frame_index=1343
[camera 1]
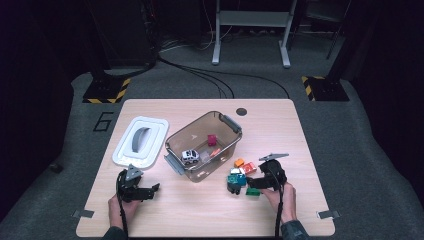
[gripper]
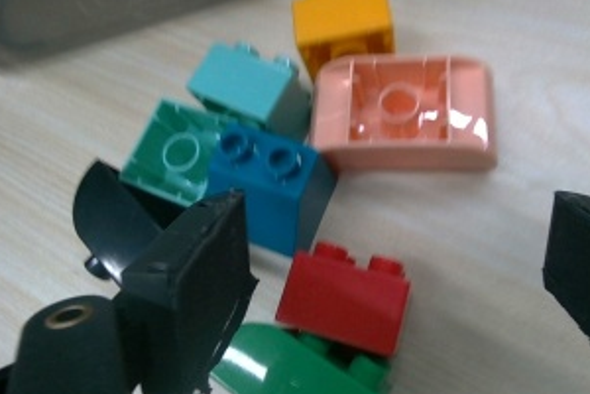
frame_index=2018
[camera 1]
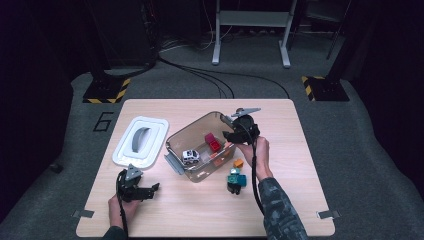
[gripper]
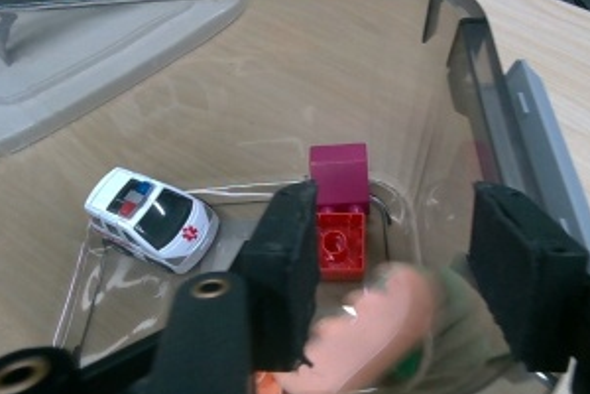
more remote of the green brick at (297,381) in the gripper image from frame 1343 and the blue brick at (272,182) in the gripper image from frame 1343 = The blue brick.
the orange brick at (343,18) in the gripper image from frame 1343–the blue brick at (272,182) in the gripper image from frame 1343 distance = 2.3in.
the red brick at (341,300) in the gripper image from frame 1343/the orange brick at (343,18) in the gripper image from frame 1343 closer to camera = The red brick.
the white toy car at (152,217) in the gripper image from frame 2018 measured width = 1.6in.
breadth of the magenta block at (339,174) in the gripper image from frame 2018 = 1.2in.
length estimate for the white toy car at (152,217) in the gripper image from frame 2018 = 2.6in.
